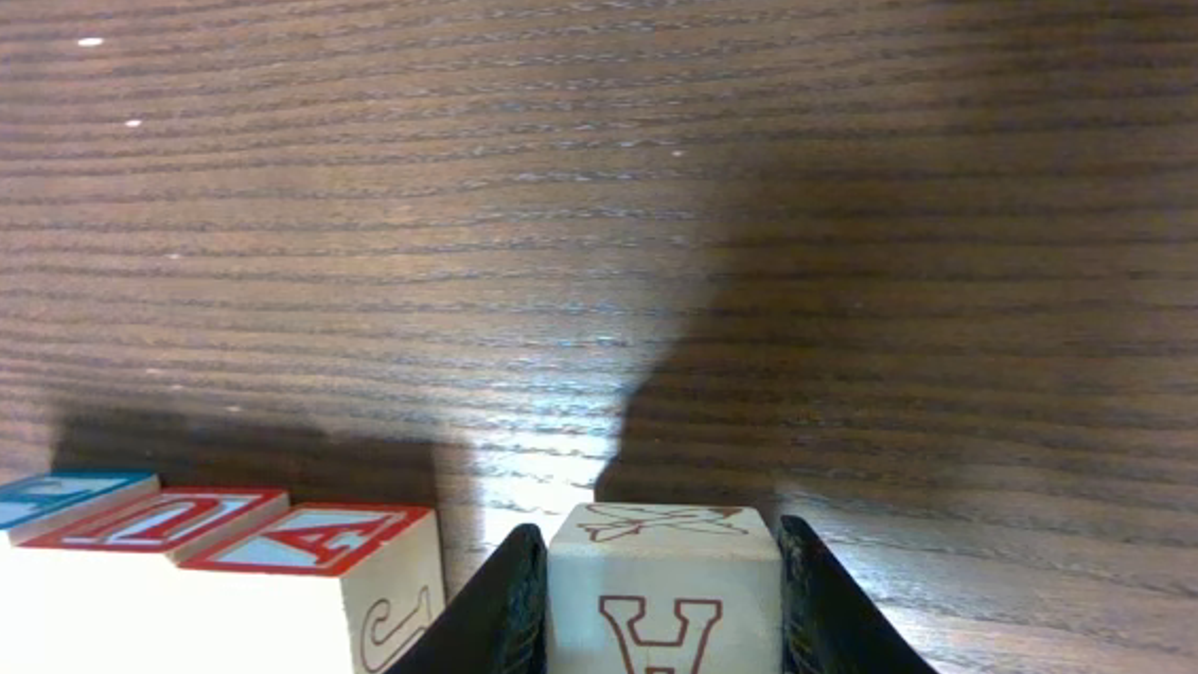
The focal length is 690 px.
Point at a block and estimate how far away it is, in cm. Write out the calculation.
Pixel: (662, 569)
Opposite edges: (548, 608), (781, 608)
Size in the image = 781 - 548 = 233 px
Physical size ~ 2.7 cm
Depth = focal length * physical size / size in the image = 690 * 2.7 / 233 = 8.0 cm
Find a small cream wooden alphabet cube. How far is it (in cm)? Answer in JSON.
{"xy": [312, 594], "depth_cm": 9.9}
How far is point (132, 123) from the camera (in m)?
0.132
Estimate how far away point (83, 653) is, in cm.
10.9
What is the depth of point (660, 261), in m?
0.114
